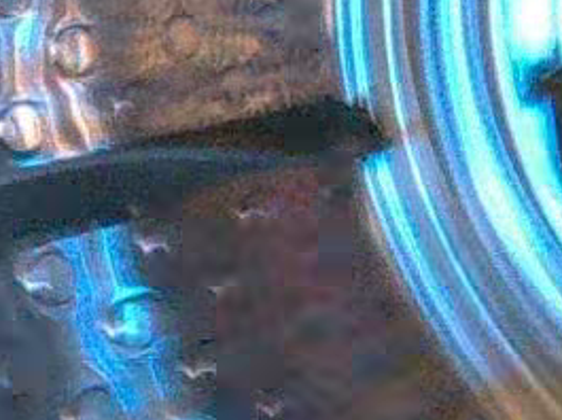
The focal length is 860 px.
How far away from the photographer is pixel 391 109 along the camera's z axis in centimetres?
48.1

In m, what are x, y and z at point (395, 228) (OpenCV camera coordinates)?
(0.059, 0.009, 0.473)

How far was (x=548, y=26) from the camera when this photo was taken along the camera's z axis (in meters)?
0.487

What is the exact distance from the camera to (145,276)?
37.5 centimetres

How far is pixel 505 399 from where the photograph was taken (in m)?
0.456

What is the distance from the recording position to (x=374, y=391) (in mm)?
448

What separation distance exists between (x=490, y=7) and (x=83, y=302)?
263 millimetres

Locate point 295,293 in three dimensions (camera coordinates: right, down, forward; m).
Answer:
(0.006, 0.042, 0.446)

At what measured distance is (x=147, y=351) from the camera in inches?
15.30

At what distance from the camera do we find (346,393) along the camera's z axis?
0.443 metres

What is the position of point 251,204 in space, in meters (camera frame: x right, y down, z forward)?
(-0.016, -0.003, 0.427)

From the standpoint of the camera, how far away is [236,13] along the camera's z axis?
0.415 meters

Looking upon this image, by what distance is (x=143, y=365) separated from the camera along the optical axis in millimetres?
391

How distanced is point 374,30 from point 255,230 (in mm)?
128
